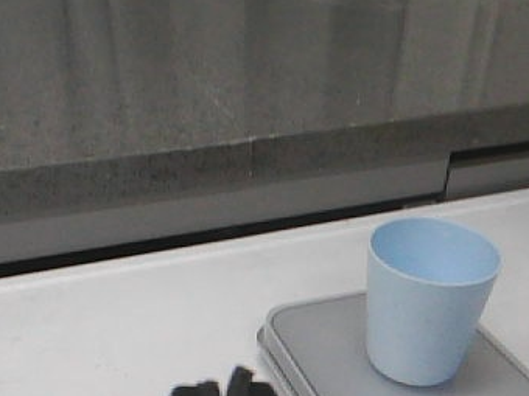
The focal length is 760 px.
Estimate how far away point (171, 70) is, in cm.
79.3
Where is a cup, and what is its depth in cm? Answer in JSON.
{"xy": [431, 267], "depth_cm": 48.0}
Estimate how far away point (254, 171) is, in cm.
65.7
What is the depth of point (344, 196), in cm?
72.0
